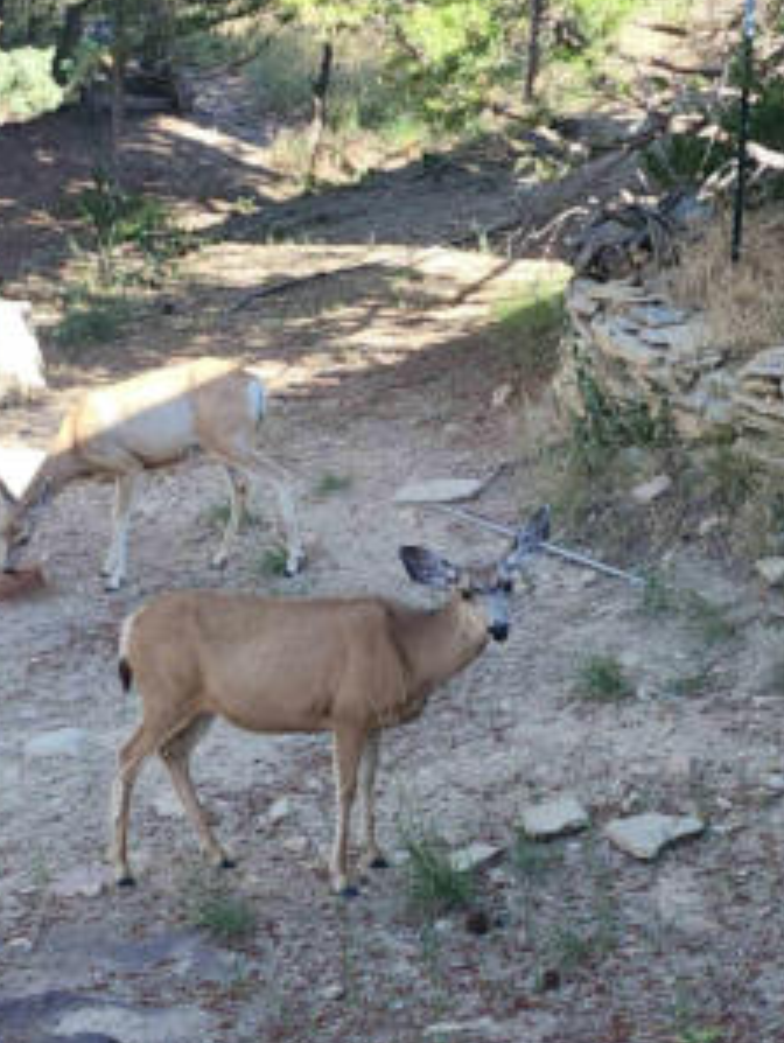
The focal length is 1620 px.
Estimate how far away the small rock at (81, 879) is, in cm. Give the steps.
Opposite edges: (53, 885), (109, 879)
Actual size ≈ 23.4 cm
Size in pixels = sqrt((109 - 53)^2 + (885 - 879)^2) = 56 px
Depth = focal length * actual size / size in pixels = 1620 * 23.4 / 56 = 676.9 cm
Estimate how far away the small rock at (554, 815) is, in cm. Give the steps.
Opposite edges: (519, 827), (587, 808)
Actual size ≈ 28.8 cm
Size in pixels = sqrt((587 - 519)^2 + (827 - 808)^2) = 71 px
Depth = focal length * actual size / size in pixels = 1620 * 28.8 / 71 = 657.1 cm
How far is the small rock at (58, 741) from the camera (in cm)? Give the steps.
Opposite edges: (24, 744), (92, 742)
Actual size ≈ 33.8 cm
Size in pixels = sqrt((92 - 24)^2 + (744 - 742)^2) = 68 px
Depth = focal length * actual size / size in pixels = 1620 * 33.8 / 68 = 805.2 cm
